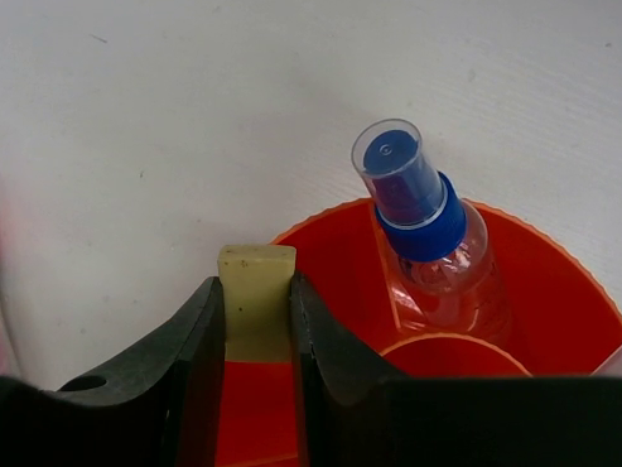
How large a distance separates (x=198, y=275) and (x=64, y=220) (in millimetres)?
76

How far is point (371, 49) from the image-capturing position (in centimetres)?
27.1

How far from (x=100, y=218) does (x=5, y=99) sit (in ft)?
0.282

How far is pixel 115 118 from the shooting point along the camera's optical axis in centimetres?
25.7

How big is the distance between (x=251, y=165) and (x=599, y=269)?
186 millimetres

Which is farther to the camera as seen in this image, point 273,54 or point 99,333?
point 273,54

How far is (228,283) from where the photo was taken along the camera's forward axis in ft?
0.442

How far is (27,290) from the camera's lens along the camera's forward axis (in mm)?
244

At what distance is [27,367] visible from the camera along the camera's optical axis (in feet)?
0.785

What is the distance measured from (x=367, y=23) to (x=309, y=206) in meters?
0.107

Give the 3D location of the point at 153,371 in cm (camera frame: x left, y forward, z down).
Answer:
(2.5, 7.8, 2.2)

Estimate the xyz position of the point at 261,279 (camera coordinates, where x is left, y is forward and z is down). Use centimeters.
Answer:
(1.3, 13.5, 1.2)

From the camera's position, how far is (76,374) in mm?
240

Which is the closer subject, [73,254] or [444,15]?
[73,254]

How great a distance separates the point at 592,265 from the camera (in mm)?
263

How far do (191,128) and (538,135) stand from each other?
0.184 meters

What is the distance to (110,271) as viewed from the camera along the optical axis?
24.7 cm

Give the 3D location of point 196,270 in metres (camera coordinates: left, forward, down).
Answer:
(0.058, 0.250, 0.019)

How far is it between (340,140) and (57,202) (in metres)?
0.151

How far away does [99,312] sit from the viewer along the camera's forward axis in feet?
0.803
